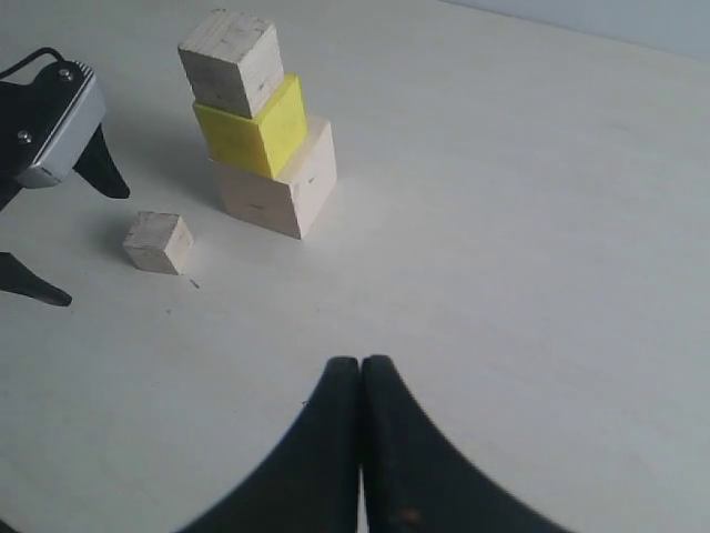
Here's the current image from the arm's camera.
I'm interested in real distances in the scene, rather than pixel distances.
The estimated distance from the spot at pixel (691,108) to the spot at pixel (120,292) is 596 millimetres.
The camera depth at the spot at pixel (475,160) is 554 millimetres.
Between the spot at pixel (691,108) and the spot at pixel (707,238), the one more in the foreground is the spot at pixel (707,238).
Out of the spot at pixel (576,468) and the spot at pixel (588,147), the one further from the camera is the spot at pixel (588,147).
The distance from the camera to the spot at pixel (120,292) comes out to 495 millimetres.
